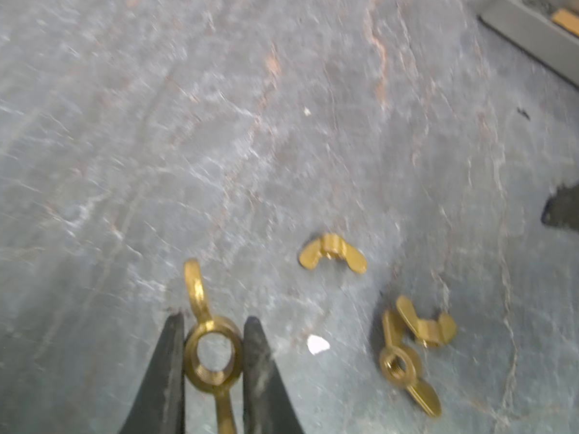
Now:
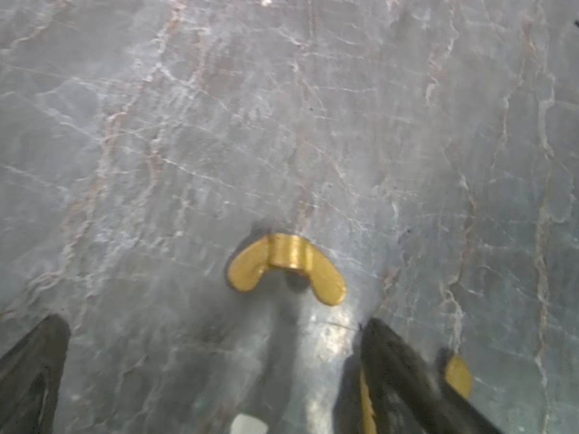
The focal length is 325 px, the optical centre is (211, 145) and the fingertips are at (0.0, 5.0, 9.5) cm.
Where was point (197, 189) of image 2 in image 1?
[277, 215]
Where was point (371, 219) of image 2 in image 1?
[382, 232]
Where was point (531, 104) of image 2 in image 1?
[488, 163]
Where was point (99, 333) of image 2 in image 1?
[232, 287]
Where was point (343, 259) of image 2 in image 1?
[366, 254]
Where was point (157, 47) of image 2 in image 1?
[248, 140]
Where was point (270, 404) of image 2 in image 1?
[329, 331]
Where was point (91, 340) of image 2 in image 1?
[229, 291]
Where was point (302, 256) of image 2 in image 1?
[340, 245]
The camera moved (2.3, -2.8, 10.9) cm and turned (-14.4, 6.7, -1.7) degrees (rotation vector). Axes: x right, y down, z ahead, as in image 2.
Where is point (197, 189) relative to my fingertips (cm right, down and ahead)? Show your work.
In image 1: (277, 215)
Lens distortion: small, but non-square pixels can throw off triangulation
Depth by eye ≈ 12.4 cm
Right of the camera = (x - centre x) * depth / focal length = (197 - 211) * 12.4 / 325 = -0.5 cm
Down from the camera = (y - centre y) * depth / focal length = (189 - 145) * 12.4 / 325 = 1.7 cm
Offset = (right, down, depth) - fingertips = (-0.5, 1.7, 12.4) - (0.0, 5.0, 9.5) = (-0.5, -3.3, 2.9) cm
If I closed now, would that point be between the fingertips? no
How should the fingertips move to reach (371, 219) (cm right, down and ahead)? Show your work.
In image 1: (382, 232)
Lens distortion: small, but non-square pixels can throw off triangulation
Depth by eye ≈ 13.2 cm
Right of the camera ≈ 6.5 cm
Down from the camera ≈ 2.8 cm
Offset = (right, down, depth) - fingertips = (6.5, 2.8, 13.2) - (0.0, 5.0, 9.5) = (6.5, -2.2, 3.7) cm
If I closed now, would that point be between the fingertips? no
